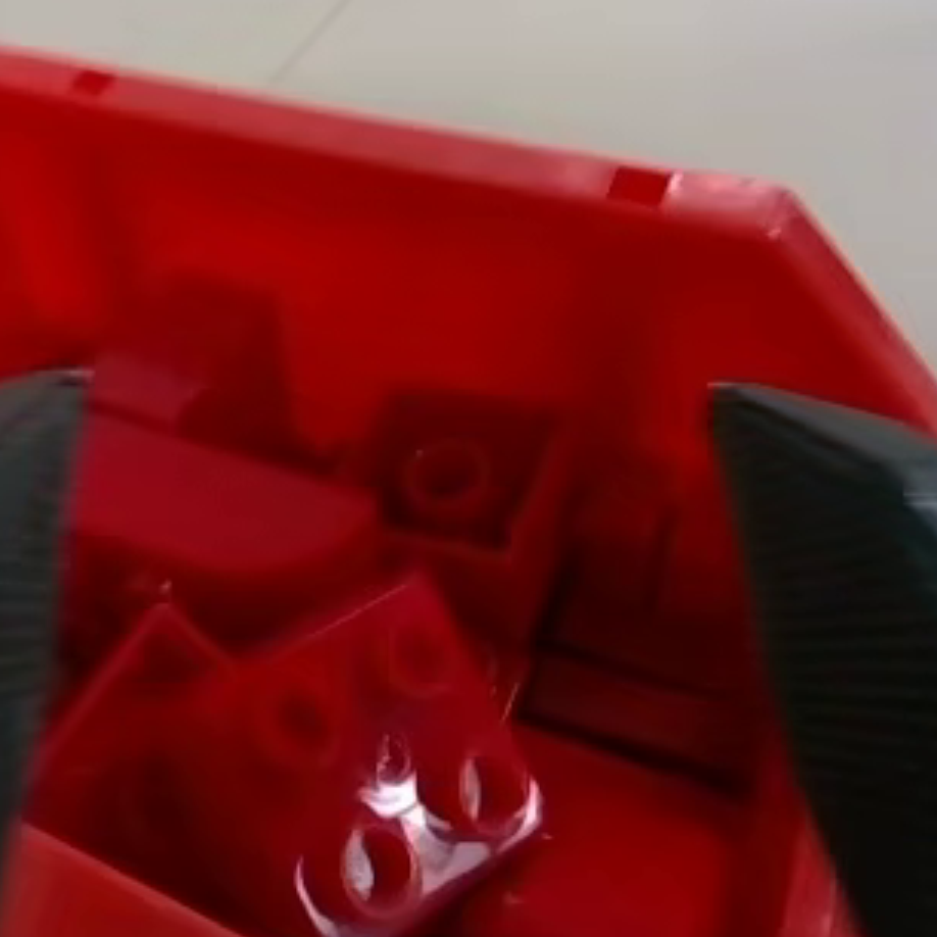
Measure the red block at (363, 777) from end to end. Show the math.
Actual span ≈ 4.1 cm
Opposite edges: (200, 868), (495, 705)
Span in the image = √((495 - 200)² + (868 - 705)²) = 337 px
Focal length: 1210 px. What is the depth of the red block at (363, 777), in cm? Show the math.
Distance from the camera = focal length × actual span / span in the image = 1210 × 4.1 / 337 = 14.7 cm
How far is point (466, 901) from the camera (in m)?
0.148
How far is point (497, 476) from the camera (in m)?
0.184
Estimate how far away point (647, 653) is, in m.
0.177
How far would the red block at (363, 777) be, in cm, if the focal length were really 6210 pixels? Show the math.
Distance from the camera = focal length × actual span / span in the image = 6210 × 4.1 / 337 = 75.6 cm
